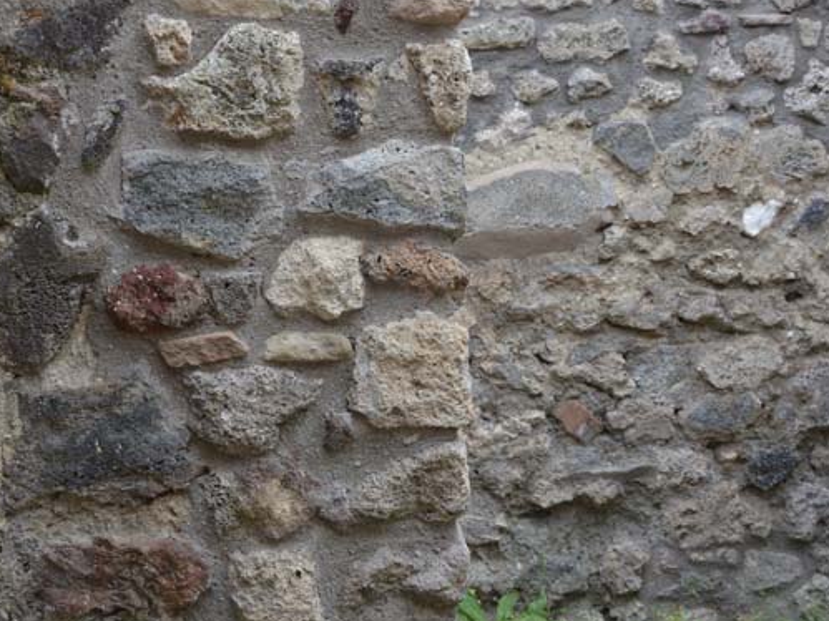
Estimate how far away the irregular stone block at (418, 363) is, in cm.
156.8
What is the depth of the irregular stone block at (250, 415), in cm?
151.2
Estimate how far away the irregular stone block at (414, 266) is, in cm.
149.4
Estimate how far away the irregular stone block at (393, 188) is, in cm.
155.1
